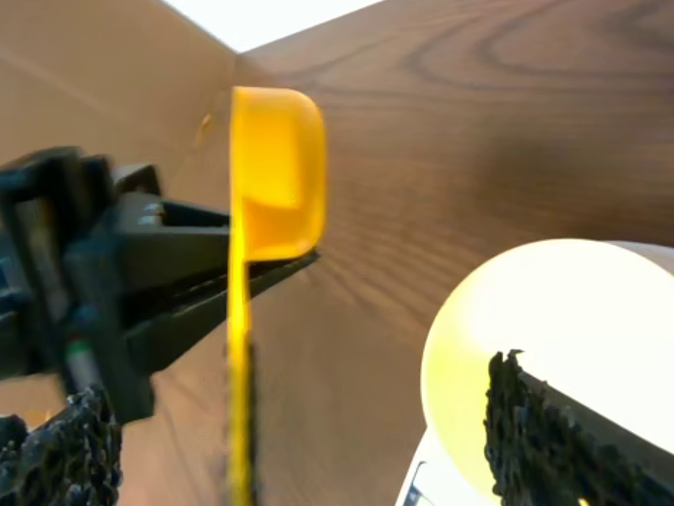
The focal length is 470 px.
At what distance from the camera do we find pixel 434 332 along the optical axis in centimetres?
24.8

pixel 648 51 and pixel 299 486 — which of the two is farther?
pixel 299 486

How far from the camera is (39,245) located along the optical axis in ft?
0.44

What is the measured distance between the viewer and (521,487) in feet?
0.24

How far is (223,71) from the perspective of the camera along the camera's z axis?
2.896 feet

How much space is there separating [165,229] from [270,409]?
13.30 inches

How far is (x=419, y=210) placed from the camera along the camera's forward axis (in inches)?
15.96

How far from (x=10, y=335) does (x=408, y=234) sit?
0.31 meters

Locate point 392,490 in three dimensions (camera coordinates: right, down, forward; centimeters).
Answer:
(3.7, 16.3, 32.8)

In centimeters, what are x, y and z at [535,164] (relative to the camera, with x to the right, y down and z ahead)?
(13.6, -6.1, 34.2)

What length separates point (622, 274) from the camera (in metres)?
0.20

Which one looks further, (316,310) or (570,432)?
(316,310)

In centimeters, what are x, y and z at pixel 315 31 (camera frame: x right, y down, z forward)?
(-3.3, -32.4, 68.4)

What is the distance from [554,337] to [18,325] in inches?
9.21

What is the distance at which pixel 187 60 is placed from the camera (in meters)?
0.84

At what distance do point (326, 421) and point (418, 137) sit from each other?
0.26 metres

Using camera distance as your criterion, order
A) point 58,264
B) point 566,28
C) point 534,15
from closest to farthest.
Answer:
point 58,264 → point 566,28 → point 534,15

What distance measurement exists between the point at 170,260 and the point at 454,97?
1.129ft

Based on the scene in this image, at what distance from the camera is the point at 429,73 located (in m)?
0.46

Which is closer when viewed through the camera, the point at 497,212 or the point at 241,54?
the point at 497,212

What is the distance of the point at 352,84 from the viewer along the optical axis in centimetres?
55.3

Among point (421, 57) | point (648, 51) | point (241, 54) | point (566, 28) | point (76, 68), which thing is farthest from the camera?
point (241, 54)

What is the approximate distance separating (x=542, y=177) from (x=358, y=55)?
1.045 feet
